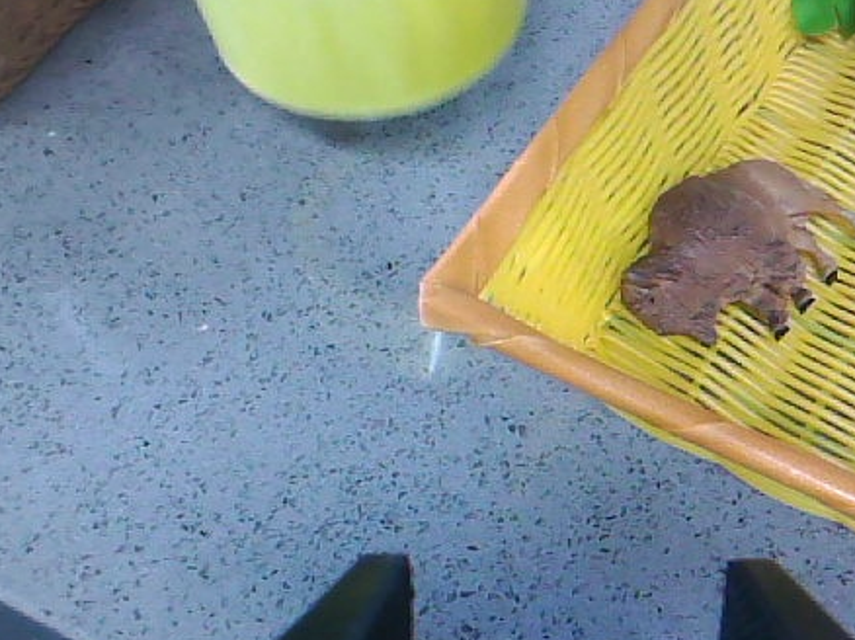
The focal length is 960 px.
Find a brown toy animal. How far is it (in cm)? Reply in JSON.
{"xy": [732, 239], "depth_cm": 31.1}
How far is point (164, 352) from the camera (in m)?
0.329
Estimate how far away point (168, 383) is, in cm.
32.3
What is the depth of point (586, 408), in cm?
32.0
